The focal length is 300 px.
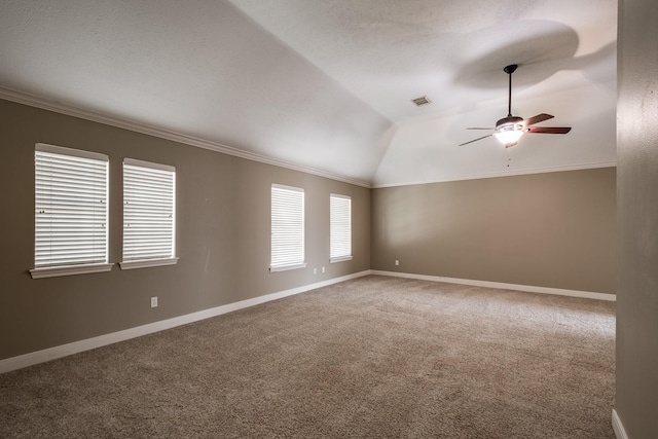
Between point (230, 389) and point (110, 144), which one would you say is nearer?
point (230, 389)

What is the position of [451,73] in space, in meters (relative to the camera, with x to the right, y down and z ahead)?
(1.65, -1.96, 4.03)

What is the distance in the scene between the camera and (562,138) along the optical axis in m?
5.57

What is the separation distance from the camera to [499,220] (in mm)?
6742

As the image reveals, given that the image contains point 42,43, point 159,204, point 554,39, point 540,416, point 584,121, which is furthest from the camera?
point 584,121

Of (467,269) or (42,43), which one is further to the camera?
(467,269)

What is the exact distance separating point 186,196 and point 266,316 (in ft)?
7.01

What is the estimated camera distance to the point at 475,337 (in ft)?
12.3

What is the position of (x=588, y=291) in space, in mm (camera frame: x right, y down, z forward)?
(5085, 1410, 5871)

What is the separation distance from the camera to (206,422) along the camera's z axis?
83.3 inches

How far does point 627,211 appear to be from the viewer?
180cm

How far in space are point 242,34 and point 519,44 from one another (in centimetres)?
309

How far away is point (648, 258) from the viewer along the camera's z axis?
1.45m

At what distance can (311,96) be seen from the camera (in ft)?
14.5

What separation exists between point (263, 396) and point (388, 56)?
12.5 feet

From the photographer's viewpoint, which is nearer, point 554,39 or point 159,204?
point 554,39

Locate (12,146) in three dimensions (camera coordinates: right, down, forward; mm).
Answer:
(-3102, -716, 2941)

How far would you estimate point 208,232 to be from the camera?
4.60m

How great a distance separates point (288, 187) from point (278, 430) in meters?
4.46

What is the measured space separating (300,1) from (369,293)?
5000 mm

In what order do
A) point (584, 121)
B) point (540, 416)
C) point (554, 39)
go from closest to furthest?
1. point (540, 416)
2. point (554, 39)
3. point (584, 121)

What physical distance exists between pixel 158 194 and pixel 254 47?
2.27 m

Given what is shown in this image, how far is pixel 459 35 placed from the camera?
321 centimetres
